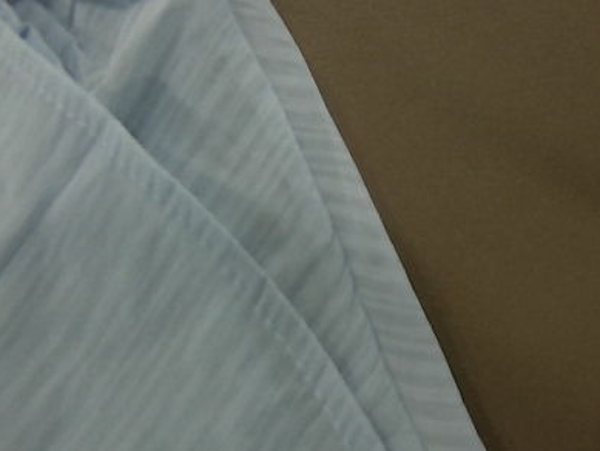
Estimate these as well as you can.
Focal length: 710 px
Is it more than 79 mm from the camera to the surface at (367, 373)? yes
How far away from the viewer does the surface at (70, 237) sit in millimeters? 169 mm from the camera.
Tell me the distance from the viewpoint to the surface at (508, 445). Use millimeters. I'd estimate 148 mm.
